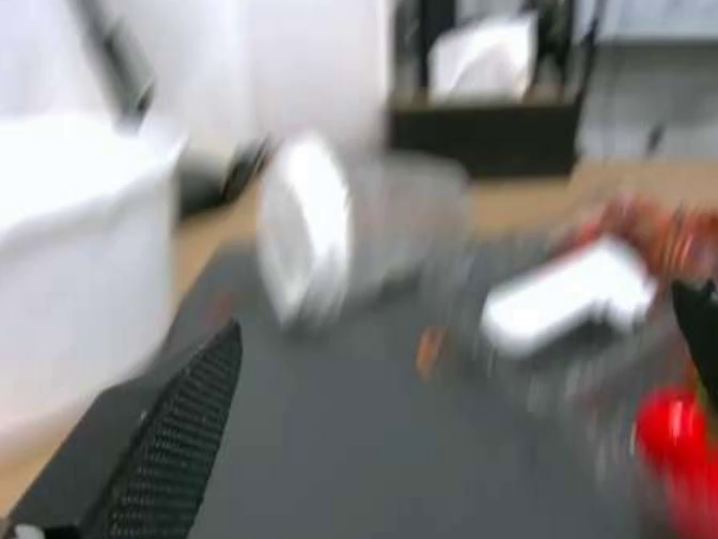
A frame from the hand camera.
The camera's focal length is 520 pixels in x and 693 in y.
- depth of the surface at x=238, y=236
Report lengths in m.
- Approximately 0.510 m.
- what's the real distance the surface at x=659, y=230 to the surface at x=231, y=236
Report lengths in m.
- Just about 0.372 m.
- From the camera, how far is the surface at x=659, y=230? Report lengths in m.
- That's 0.356 m.
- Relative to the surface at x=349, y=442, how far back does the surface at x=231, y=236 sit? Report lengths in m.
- 0.252 m more distance.
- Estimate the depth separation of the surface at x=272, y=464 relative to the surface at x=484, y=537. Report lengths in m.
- 0.045 m.
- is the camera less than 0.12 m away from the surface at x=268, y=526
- no
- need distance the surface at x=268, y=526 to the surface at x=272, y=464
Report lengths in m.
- Looks like 0.032 m.
